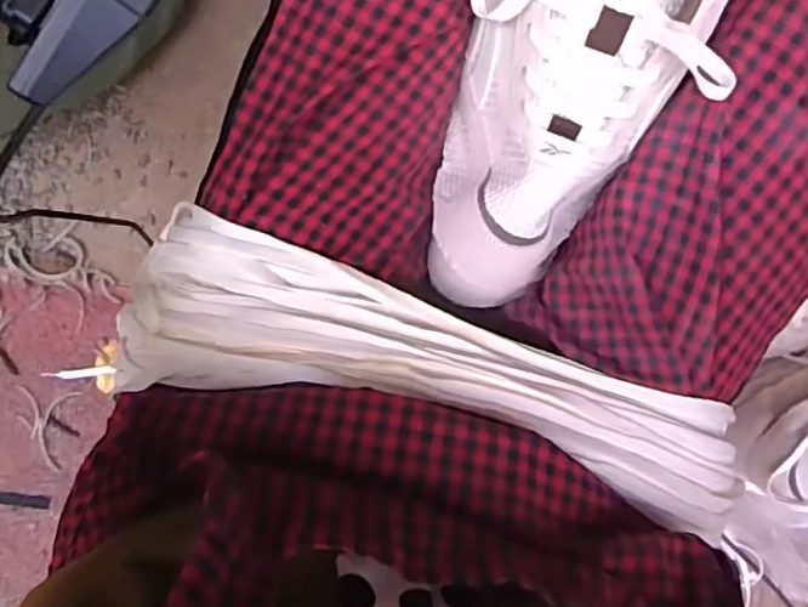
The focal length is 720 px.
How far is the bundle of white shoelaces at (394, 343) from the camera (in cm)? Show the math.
Endpoints: (117, 312), (736, 470)
Actual span ≈ 33.2 cm
Apparent span = sqrt((736 - 117)^2 + (470 - 312)^2) = 639 px
Depth = focal length * actual span / apparent span = 720 * 33.2 / 639 = 37.4 cm
